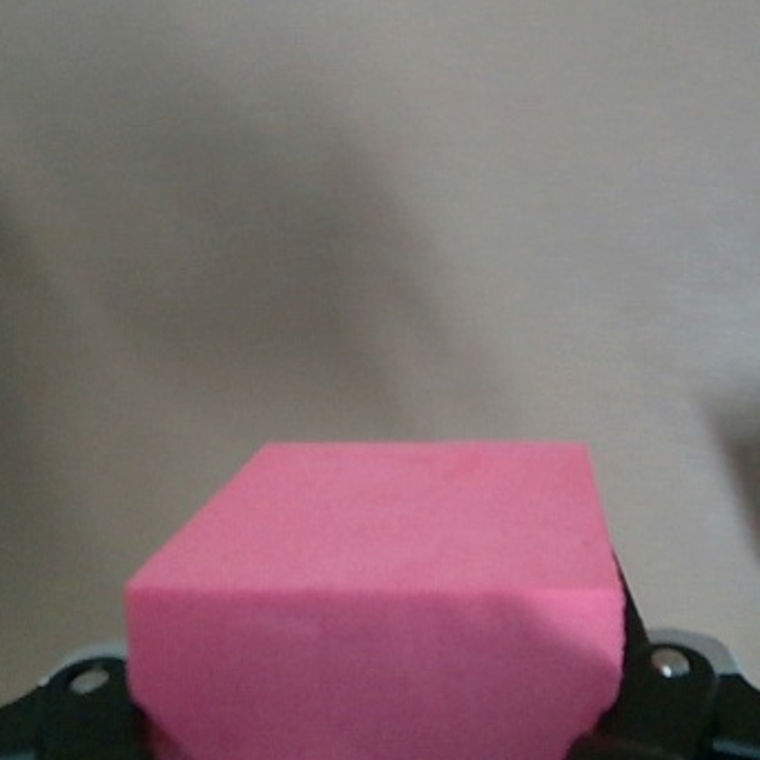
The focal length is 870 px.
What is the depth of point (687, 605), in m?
0.29
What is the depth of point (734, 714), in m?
0.11
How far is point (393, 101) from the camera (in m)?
0.28
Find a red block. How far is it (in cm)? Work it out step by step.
Location: (380, 616)
Opposite edges: (128, 618), (622, 618)
Span in pixels = 622 − 128 = 494 px
True span ≈ 5.8 cm
Depth = focal length × true span / span in pixels = 870 × 5.8 / 494 = 10.2 cm
